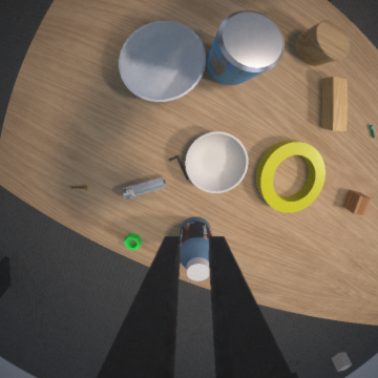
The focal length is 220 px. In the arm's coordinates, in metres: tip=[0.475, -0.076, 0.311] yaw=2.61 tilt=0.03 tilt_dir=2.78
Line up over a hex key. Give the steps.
Hex key: pixel (181, 165)
Spot straight below the gripper: (189, 156)
Gap right in the image: about -0.012 m
Gap up in the image: about -0.017 m
Image right, in the arm's axes = (cos(yaw), sin(yaw)) = (cos(2.61), sin(2.61)) = (-0.862, 0.507)
Image up, in the arm's axes = (-sin(yaw), cos(yaw)) = (-0.507, -0.862)
Move = gap right * image right + gap up * image up = -0.012 * (-0.862, 0.507) + (-0.017) * (-0.507, -0.862) = (0.019, 0.009) m
Target = tip + move = (0.475, -0.076) + (0.019, 0.009) = (0.494, -0.067) m
Distance to move = sqrt(0.019^2 + 0.009^2) = 0.021 m
Lined up before the move (within 0.02 m)? 0.021 >= 0.02, so no
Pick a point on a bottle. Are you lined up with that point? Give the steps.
Bottle: pixel (196, 247)
Spot straight below the gripper: (189, 156)
Gap right in the image: about 0.007 m
Gap up in the image: about -0.106 m
Image right, in the arm's axes = (cos(yaw), sin(yaw)) = (cos(2.61), sin(2.61)) = (-0.862, 0.507)
Image up, in the arm's axes = (-sin(yaw), cos(yaw)) = (-0.507, -0.862)
Move = gap right * image right + gap up * image up = 0.007 * (-0.862, 0.507) + (-0.106) * (-0.507, -0.862) = (0.048, 0.095) m
Target = tip + move = (0.475, -0.076) + (0.048, 0.095) = (0.523, 0.019) m
Distance to move = sqrt(0.048^2 + 0.095^2) = 0.106 m
Lined up (within 0.02 m)? 0.106 >= 0.02, so no
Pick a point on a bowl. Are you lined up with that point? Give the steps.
Bowl: pixel (216, 162)
Spot straight below the gripper: (189, 156)
Gap right in the image: about 0.041 m
Gap up in the image: about -0.012 m
Image right, in the arm's axes = (cos(yaw), sin(yaw)) = (cos(2.61), sin(2.61)) = (-0.862, 0.507)
Image up, in the arm's axes = (-sin(yaw), cos(yaw)) = (-0.507, -0.862)
Move = gap right * image right + gap up * image up = 0.041 * (-0.862, 0.507) + (-0.012) * (-0.507, -0.862) = (-0.029, 0.031) m
Target = tip + move = (0.475, -0.076) + (-0.029, 0.031) = (0.446, -0.045) m
Distance to move = sqrt((-0.029)^2 + 0.031^2) = 0.042 m
Lined up (within 0.02 m)? 0.042 >= 0.02, so no
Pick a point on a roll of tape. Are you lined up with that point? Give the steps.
Roll of tape: pixel (309, 186)
Spot straight below the gripper: (189, 156)
Gap right in the image: about 0.196 m
Gap up in the image: about -0.048 m
Image right, in the arm's axes = (cos(yaw), sin(yaw)) = (cos(2.61), sin(2.61)) = (-0.862, 0.507)
Image up, in the arm's axes = (-sin(yaw), cos(yaw)) = (-0.507, -0.862)
Move = gap right * image right + gap up * image up = 0.196 * (-0.862, 0.507) + (-0.048) * (-0.507, -0.862) = (-0.145, 0.141) m
Target = tip + move = (0.475, -0.076) + (-0.145, 0.141) = (0.330, 0.065) m
Distance to move = sqrt((-0.145)^2 + 0.141^2) = 0.202 m
Lined up (within 0.02 m)? 0.202 >= 0.02, so no
